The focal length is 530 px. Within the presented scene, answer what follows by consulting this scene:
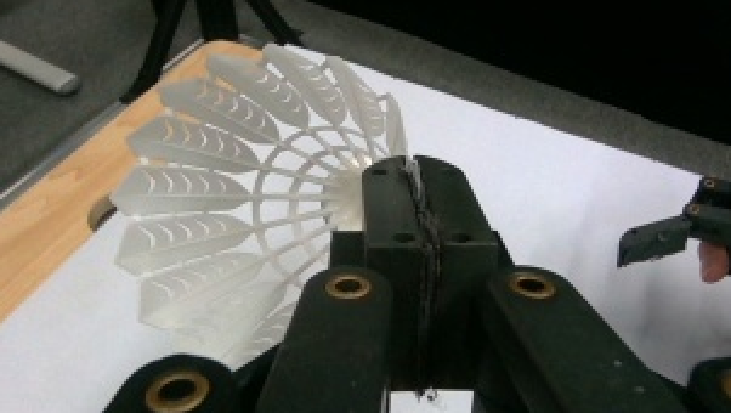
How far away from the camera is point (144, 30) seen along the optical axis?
1649 millimetres

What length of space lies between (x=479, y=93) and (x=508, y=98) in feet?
0.263

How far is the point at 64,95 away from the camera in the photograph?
1429 millimetres

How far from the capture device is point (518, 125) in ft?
1.618

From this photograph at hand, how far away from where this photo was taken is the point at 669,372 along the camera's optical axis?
1.150 feet

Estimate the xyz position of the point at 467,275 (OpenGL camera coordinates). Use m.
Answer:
(0.016, -0.011, -0.083)

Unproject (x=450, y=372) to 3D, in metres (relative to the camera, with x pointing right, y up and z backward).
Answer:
(0.014, -0.027, -0.087)

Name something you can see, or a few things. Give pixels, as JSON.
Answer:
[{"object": "white plastic shuttlecock", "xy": [231, 197]}]

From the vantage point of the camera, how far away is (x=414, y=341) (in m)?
0.086

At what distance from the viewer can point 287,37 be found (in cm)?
149.2

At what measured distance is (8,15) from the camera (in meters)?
1.654

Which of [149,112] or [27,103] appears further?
[27,103]

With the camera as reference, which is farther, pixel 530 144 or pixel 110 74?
pixel 110 74

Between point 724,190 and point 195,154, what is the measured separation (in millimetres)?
289

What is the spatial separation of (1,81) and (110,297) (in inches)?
57.08

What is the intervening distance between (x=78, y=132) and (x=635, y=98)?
1.437 m

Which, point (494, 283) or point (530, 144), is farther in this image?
point (530, 144)

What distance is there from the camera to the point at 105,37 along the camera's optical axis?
1610 millimetres
